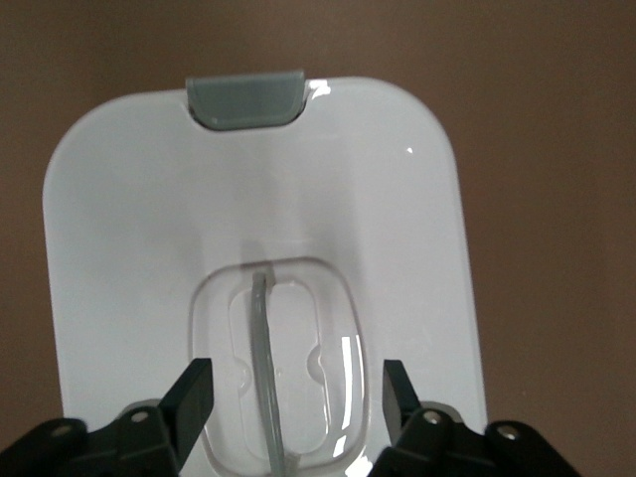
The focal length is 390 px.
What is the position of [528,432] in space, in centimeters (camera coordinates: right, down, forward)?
(5.5, 5.1, 10.2)

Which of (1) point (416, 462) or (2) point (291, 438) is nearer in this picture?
(1) point (416, 462)

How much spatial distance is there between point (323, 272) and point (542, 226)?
11.12 inches

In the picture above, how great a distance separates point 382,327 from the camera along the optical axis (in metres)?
0.222

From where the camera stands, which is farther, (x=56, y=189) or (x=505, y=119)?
(x=505, y=119)

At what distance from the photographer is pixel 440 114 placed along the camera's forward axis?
1.260 feet

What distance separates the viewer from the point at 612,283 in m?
0.394

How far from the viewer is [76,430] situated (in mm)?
104

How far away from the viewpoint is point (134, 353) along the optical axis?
21.2cm

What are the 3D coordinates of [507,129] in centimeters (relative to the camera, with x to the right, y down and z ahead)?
(18.9, -11.5, 38.9)

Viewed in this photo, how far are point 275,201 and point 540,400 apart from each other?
13.76 inches

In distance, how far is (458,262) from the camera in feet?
0.738

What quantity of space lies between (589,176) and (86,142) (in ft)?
1.464

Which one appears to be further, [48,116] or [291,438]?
[48,116]

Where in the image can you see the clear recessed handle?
(267,378)

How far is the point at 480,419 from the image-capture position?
22.5 centimetres

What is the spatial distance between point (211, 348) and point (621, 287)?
0.413m

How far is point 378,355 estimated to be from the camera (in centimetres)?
22.2
